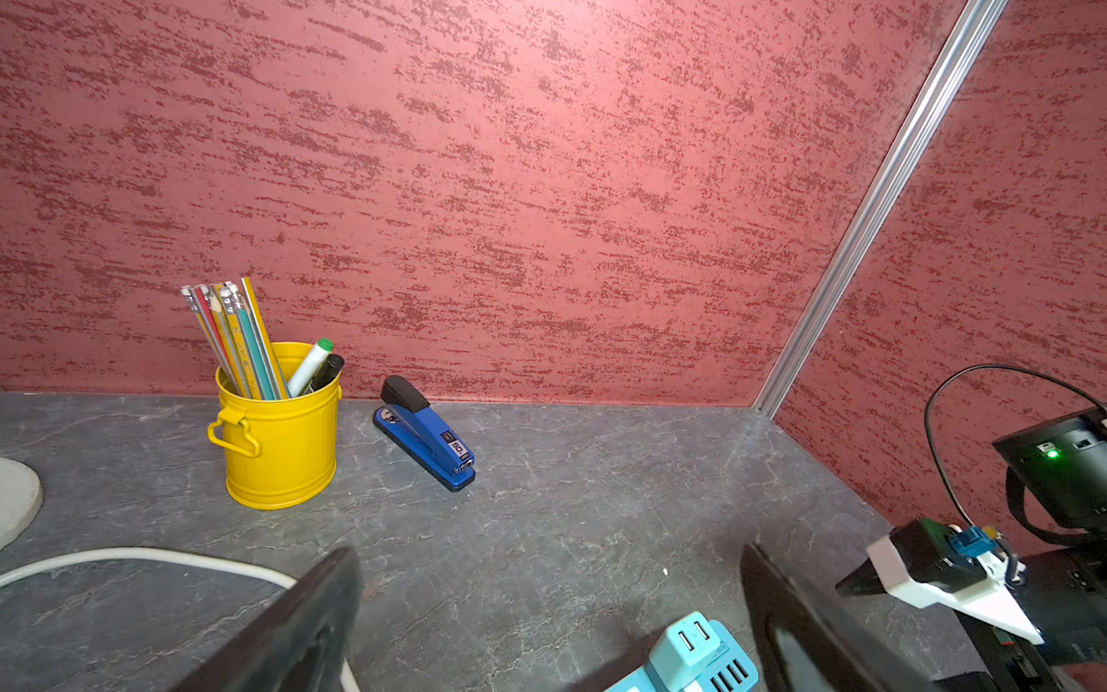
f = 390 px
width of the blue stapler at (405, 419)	0.058m
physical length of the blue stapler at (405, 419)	0.147m
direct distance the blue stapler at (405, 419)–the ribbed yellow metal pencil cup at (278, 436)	0.139m
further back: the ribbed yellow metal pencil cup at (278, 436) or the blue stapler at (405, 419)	The blue stapler
